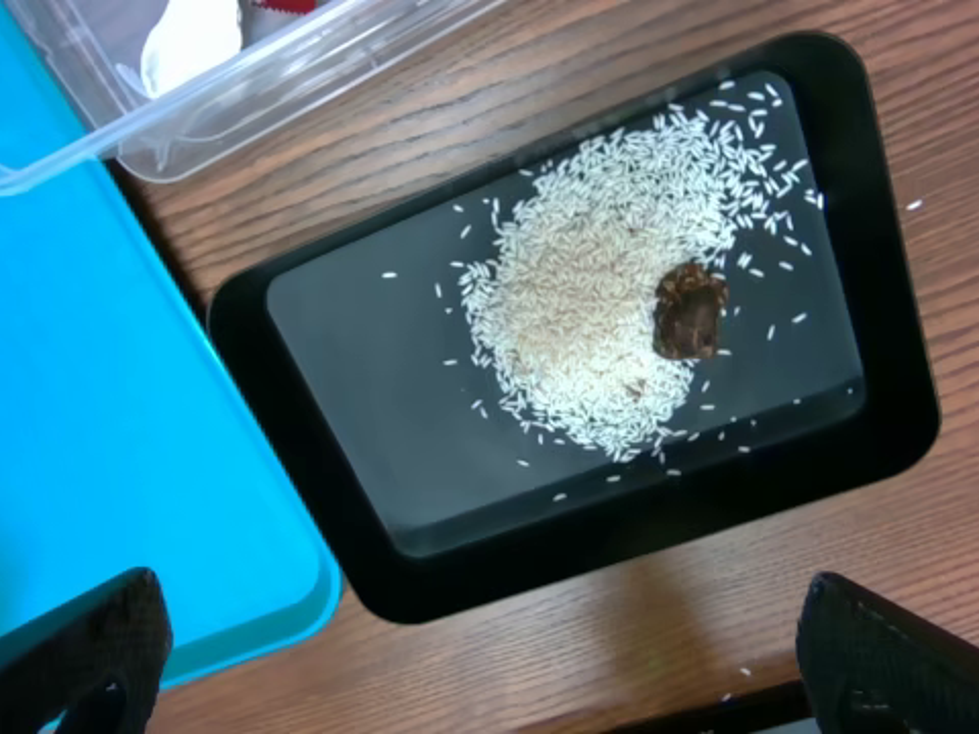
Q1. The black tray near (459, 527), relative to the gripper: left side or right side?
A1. Left

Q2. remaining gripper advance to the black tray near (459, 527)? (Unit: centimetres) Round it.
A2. Around 21 cm

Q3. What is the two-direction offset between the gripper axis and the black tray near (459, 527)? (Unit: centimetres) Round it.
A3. Left by 1 cm, down by 15 cm

